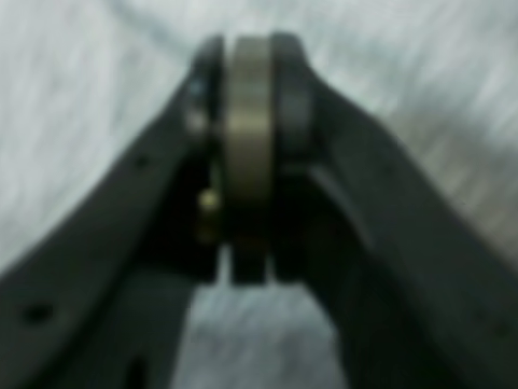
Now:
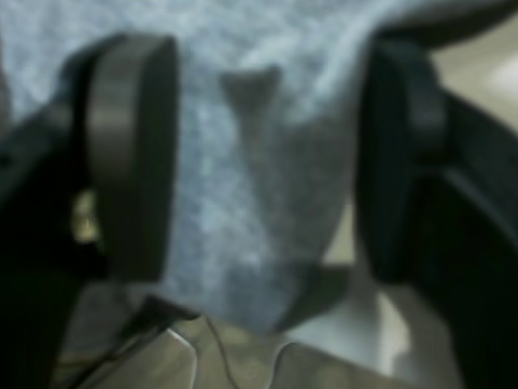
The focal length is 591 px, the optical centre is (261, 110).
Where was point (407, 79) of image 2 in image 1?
on the gripper
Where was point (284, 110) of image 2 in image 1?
out of view
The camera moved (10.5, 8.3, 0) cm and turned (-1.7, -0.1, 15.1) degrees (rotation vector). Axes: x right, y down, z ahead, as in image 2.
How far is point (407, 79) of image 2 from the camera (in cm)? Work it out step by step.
Match in image 1: it moves with the camera, so can't triangulate
Depth by eye ≈ 8.7 cm
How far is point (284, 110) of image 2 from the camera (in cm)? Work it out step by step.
Match in image 1: out of view, so can't triangulate
Depth by eye ≈ 11.9 cm
